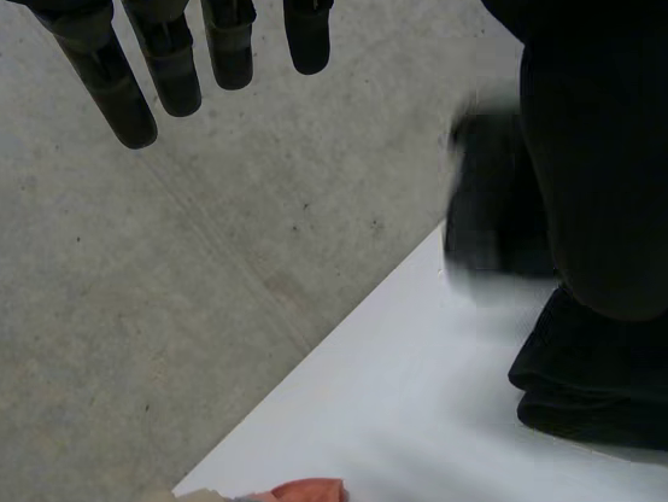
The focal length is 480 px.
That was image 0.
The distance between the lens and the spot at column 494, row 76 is 898 mm.
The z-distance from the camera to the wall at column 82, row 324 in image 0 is 572 mm.
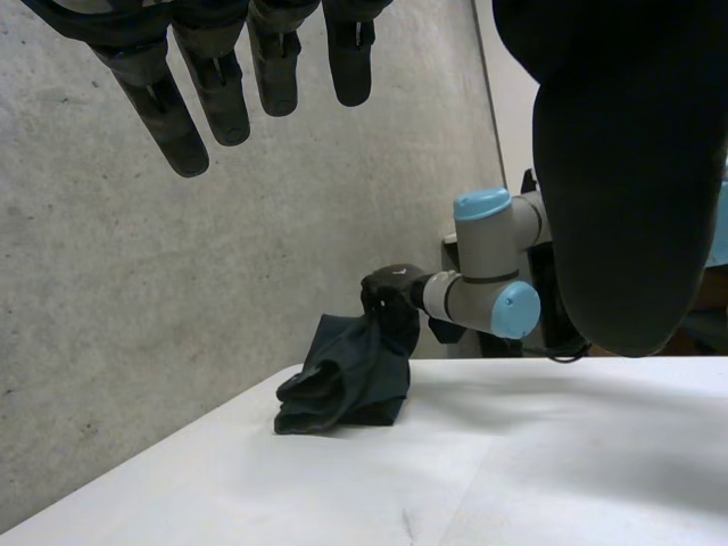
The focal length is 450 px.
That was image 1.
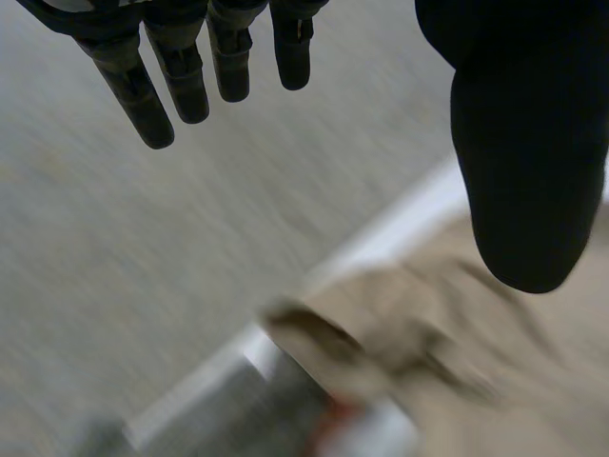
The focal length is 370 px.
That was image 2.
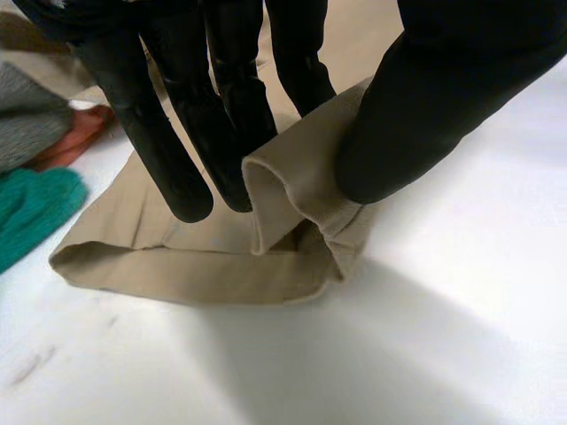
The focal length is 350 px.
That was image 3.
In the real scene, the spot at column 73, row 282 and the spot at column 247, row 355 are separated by 139 mm, point to point.
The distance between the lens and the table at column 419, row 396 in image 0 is 404 mm.
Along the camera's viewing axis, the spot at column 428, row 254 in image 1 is 1708 mm out.
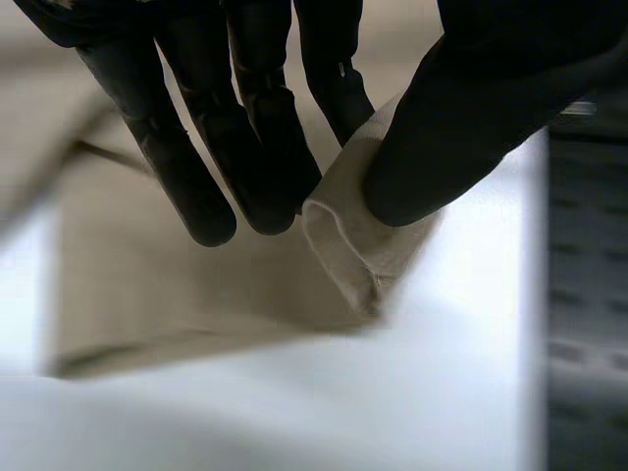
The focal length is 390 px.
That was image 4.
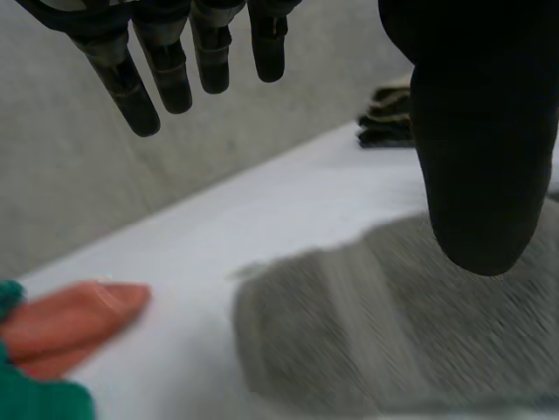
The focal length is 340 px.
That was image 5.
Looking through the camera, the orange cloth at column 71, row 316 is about 306 mm away.
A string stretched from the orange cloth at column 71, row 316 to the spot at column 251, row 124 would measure 587 mm.
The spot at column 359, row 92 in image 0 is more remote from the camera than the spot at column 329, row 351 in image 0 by 135 mm.
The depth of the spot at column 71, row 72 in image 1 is 692 mm.
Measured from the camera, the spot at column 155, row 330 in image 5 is 318 mm away.
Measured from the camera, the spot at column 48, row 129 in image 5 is 555 mm away.
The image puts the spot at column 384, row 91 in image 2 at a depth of 792 mm.
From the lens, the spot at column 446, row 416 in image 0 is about 357 mm away.
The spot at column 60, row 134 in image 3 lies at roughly 339 mm from the camera.
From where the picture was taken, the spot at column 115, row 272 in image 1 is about 716 mm away.
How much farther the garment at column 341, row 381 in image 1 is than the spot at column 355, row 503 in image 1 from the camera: 165 mm.
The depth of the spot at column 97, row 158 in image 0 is 598 mm.
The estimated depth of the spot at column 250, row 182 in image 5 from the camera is 703 mm.
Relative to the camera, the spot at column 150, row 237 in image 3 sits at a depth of 231 mm.
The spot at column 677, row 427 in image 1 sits 461 mm from the camera.
